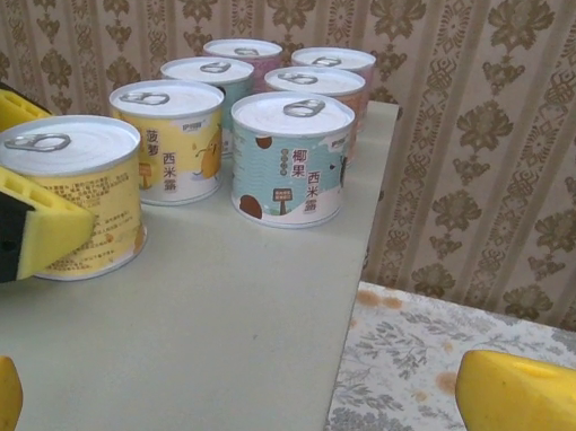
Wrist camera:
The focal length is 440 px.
How far should the jaws open to grab the tins seen at column 280, row 159, in mm? Just the number.
67

The counter seen at column 208, row 333 is how far from the camera, in mm? Just the number.
198

How far back from the lens is the upright yellow can seen at column 102, row 209, in mm? Just the number.
212

Where along the depth axis is the tins seen at column 280, row 159, counting from the camera, in mm? Just the number.
249

